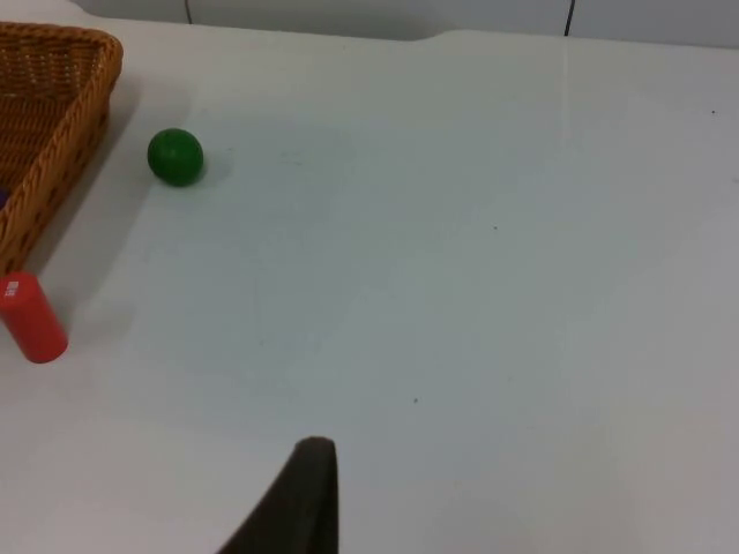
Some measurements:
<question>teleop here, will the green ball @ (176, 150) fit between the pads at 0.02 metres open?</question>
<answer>No</answer>
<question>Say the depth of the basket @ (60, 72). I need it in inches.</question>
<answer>The basket @ (60, 72) sits about 25 inches away.</answer>
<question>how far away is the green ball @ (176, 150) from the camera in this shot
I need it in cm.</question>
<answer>About 56 centimetres from the camera.</answer>
